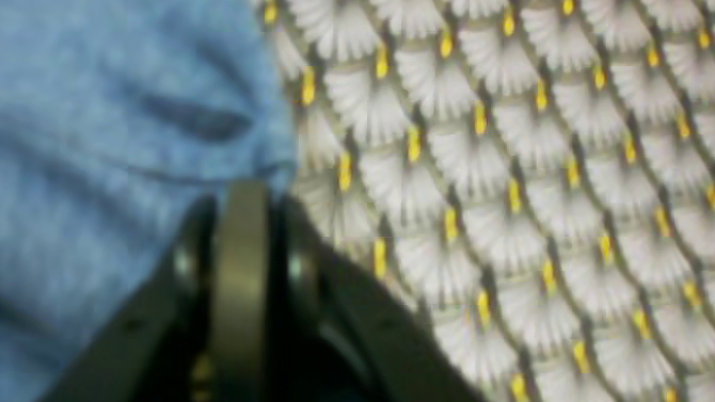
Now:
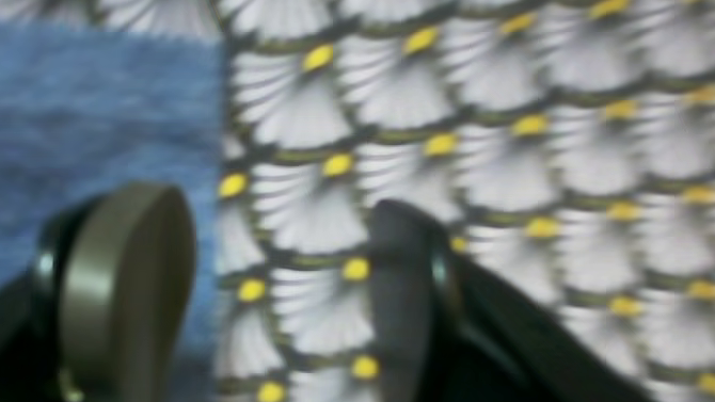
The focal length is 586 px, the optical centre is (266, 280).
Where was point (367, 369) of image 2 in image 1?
out of view
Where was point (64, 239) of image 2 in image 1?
on the gripper
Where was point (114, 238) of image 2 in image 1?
moved
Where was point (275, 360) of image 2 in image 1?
out of view
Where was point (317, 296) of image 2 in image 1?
out of view
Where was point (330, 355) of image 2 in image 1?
out of view
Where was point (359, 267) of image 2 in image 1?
out of view
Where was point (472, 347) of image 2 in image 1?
on the gripper
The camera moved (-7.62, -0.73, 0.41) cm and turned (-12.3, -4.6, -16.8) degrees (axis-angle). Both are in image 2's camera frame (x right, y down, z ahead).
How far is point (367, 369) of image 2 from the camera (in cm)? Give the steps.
Match in image 1: out of view, so can't triangulate
Estimated depth ≈ 15.1 cm
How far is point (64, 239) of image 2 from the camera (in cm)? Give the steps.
Match in image 1: it moves with the camera, so can't triangulate
Estimated depth ≈ 8.3 cm
